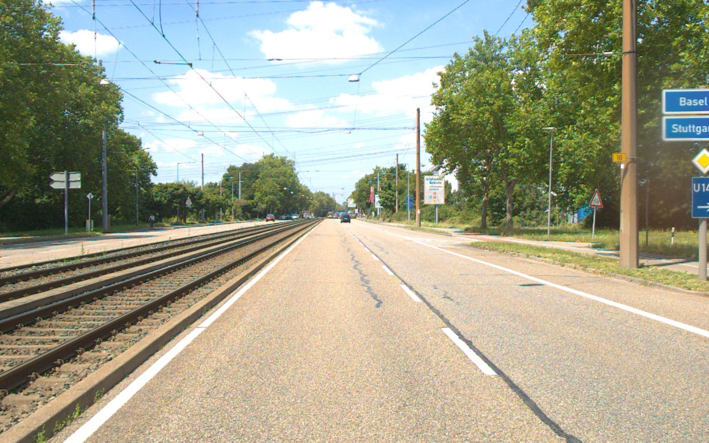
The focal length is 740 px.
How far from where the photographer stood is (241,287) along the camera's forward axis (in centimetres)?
1505

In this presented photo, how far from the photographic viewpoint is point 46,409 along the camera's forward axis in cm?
519

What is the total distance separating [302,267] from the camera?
20956 mm

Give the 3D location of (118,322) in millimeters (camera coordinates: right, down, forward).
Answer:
(-3216, 1316, 10111)

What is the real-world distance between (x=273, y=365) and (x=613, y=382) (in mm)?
3314

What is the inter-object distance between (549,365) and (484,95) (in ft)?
139

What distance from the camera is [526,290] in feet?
50.3

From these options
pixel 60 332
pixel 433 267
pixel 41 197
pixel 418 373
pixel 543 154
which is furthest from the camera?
pixel 41 197

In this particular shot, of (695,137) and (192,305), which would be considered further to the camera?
(695,137)

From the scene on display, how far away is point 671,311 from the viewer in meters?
12.2

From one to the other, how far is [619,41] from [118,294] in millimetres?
16988

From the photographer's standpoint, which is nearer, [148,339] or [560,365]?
[560,365]

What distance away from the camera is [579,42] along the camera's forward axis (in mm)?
25644

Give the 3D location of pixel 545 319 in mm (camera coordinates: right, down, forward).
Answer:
(2900, 1415, 11239)

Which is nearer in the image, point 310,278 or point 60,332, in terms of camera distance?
point 60,332

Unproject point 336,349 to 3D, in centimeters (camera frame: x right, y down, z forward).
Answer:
(-20, 137, 836)

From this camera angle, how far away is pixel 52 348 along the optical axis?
9017 mm

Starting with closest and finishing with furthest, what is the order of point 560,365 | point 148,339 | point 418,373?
point 418,373 < point 560,365 < point 148,339

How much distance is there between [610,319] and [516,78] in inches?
1658

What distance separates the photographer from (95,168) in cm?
7505

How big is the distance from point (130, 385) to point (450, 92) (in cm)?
4781

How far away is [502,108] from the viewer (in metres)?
50.2

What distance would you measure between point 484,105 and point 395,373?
43007 mm
